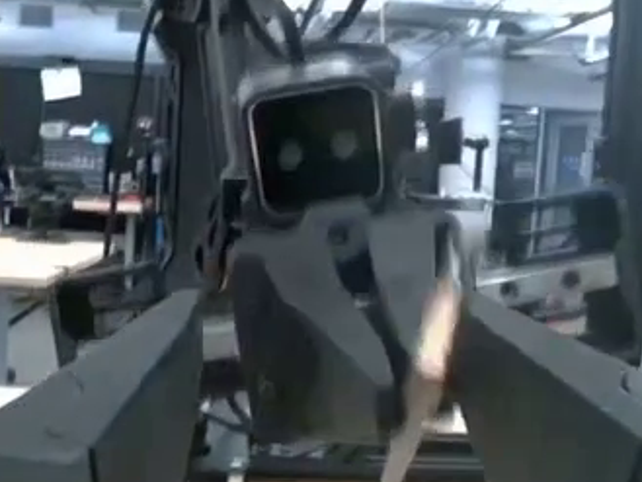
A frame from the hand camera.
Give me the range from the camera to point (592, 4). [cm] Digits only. 440
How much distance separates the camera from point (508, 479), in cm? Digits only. 9
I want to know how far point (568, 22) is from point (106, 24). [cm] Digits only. 327
